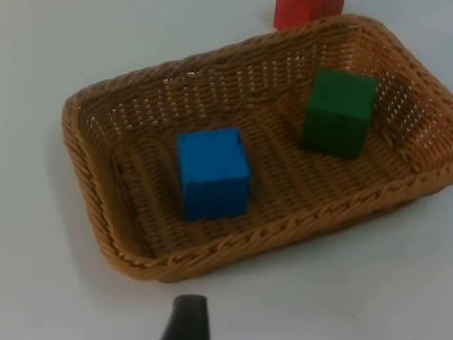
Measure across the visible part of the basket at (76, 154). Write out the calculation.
Actual size: about 29.4 cm
Edges: (84, 201), (429, 72)
Size in the image = sqrt((429 - 84)^2 + (201 - 72)^2) = 368 px
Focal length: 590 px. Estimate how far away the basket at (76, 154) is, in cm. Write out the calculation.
Depth = focal length * actual size / size in the image = 590 * 29.4 / 368 = 47.1 cm
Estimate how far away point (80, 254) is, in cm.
46.2
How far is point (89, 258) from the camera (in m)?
0.459
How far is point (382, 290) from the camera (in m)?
0.430
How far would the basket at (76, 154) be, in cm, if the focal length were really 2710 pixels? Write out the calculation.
Depth = focal length * actual size / size in the image = 2710 * 29.4 / 368 = 216.5 cm
